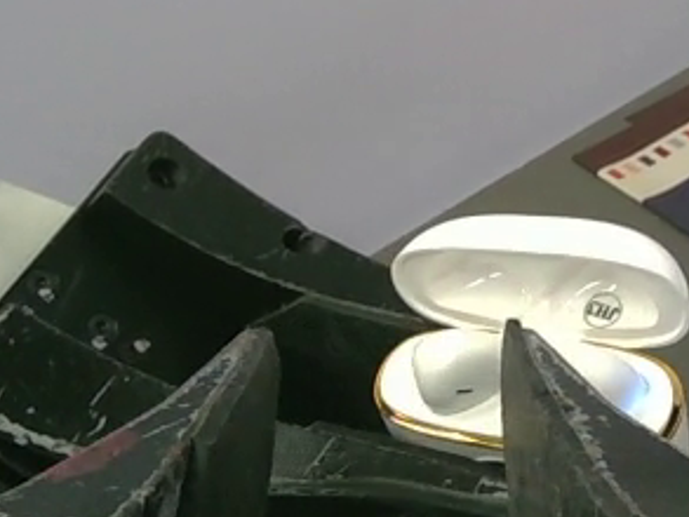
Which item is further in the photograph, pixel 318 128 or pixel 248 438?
pixel 318 128

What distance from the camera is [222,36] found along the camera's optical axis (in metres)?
0.617

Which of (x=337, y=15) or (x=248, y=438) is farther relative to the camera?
(x=337, y=15)

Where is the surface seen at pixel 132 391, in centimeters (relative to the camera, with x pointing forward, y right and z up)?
(17.3, -3.8, -2.4)

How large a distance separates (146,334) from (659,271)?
0.353 feet

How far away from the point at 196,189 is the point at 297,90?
0.469 metres

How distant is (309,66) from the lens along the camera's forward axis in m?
0.653

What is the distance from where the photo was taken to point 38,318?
18.6 centimetres

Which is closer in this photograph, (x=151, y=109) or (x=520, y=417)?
(x=520, y=417)

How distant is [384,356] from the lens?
0.614 ft

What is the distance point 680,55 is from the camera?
0.795 metres

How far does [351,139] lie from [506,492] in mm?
559

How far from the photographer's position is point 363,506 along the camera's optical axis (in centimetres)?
16.0

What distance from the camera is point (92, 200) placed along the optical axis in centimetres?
19.7

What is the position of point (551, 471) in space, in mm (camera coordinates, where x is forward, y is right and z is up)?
(101, 23, -23)

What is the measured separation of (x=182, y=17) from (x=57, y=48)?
80 millimetres

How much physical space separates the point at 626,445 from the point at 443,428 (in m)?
0.062

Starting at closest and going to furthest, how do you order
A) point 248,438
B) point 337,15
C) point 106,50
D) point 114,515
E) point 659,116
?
point 114,515
point 248,438
point 106,50
point 337,15
point 659,116

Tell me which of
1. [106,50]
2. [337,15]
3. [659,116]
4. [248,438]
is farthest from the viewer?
[659,116]

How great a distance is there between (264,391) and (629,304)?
62mm

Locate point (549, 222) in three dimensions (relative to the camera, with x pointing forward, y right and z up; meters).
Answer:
(0.154, 0.035, 0.006)

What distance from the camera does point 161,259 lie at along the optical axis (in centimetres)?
19.8

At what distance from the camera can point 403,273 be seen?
0.168 meters
